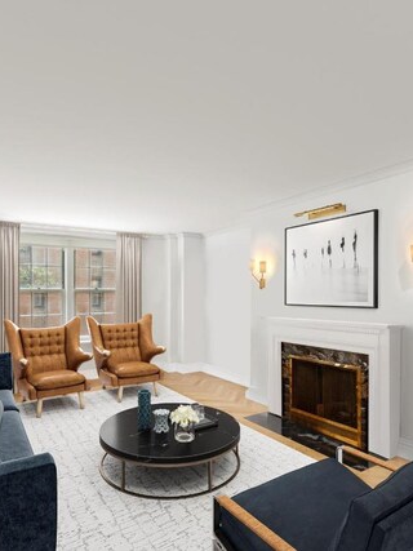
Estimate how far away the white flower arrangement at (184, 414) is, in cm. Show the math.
Endpoints: (169, 417), (199, 417)
Actual size ≈ 24.0 cm
Size in pixels = 199 - 169 = 30 px
Focal length ≈ 380 px
Distance = focal length * actual size / size in pixels = 380 * 24.0 / 30 = 304.0 cm
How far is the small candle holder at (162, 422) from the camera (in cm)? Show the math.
Endpoints: (161, 408), (161, 434)
Actual size ≈ 22.1 cm
Size in pixels = 434 - 408 = 26 px
Distance = focal length * actual size / size in pixels = 380 * 22.1 / 26 = 323.0 cm
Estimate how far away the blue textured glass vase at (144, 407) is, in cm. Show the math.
Endpoints: (144, 388), (146, 431)
Actual size ≈ 37.2 cm
Size in pixels = sqrt((146 - 144)^2 + (431 - 388)^2) = 43 px
Distance = focal length * actual size / size in pixels = 380 * 37.2 / 43 = 328.7 cm
